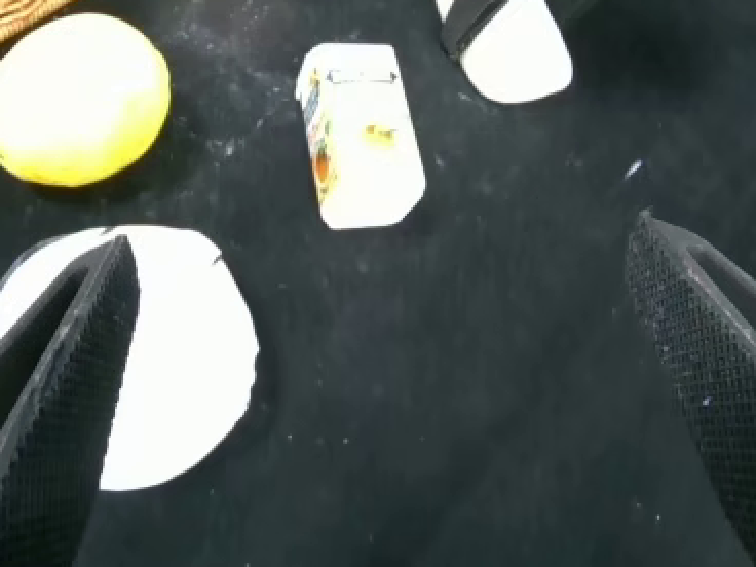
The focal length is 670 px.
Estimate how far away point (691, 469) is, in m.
0.331
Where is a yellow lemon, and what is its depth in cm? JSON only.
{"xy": [74, 111], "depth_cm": 26.3}
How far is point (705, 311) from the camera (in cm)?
9.6
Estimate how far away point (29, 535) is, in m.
0.079
